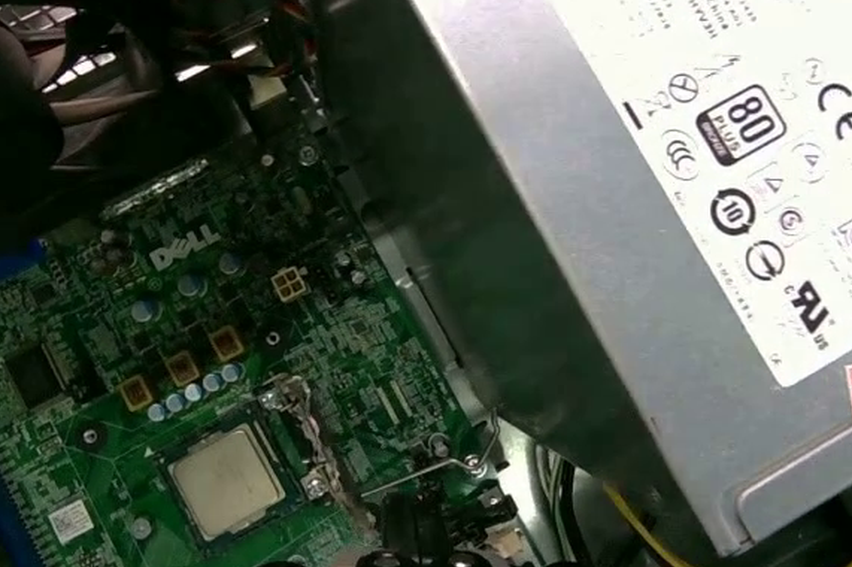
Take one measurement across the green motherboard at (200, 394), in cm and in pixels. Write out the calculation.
Real span ≈ 15.9 cm
Edge pixels: (11, 495), (396, 290)
Apparent span = √((396 - 11)² + (495 - 290)²) = 436 px
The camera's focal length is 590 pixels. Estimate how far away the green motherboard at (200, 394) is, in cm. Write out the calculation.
Distance = focal length × real span / apparent span = 590 × 15.9 / 436 = 21.5 cm
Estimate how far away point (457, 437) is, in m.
0.221
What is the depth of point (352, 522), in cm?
21.3
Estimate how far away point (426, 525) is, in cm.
12.7
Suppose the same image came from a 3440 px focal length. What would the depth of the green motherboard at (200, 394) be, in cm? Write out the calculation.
Distance = focal length × real span / apparent span = 3440 × 15.9 / 436 = 125.4 cm
